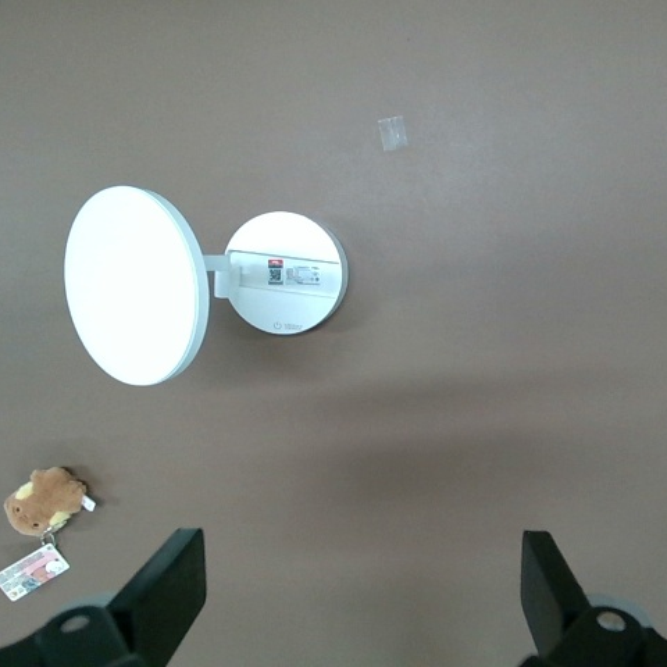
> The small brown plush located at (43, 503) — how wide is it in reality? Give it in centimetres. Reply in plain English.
The physical width of the small brown plush located at (43, 503) comes out to 7.7 centimetres.
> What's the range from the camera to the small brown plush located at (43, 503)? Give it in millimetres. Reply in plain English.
Seen from the camera, the small brown plush located at (43, 503) lies at a depth of 568 millimetres.
